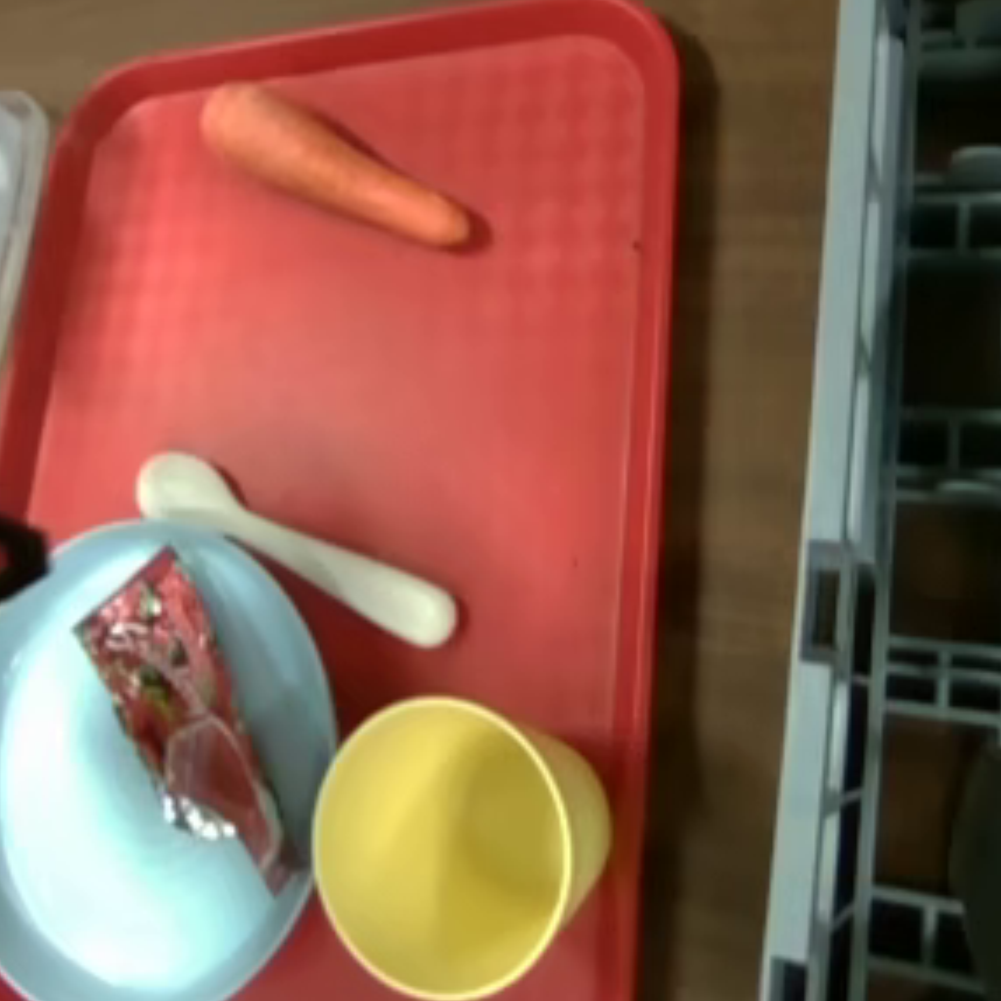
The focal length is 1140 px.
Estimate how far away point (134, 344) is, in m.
0.504
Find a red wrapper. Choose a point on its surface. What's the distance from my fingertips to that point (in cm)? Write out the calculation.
Where the fingertips would meet: at (433, 799), depth: about 9.5 cm
Red wrapper: at (148, 631), depth: about 44.5 cm
Forward = object depth - fingertip depth = 44.5 - 9.5 = 35.0 cm
Right of the fingertips: about -11.3 cm
Down from the fingertips: about 6.3 cm
Straight-line distance = sqrt(forward^2 + right^2 + down^2) = sqrt(35.0^2 + (-11.3)^2 + 6.3^2) = 37.3 cm
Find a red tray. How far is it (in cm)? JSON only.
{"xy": [414, 386], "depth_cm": 44.1}
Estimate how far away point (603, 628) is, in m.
0.385
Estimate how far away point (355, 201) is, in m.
0.452
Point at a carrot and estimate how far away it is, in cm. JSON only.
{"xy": [264, 134], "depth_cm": 46.2}
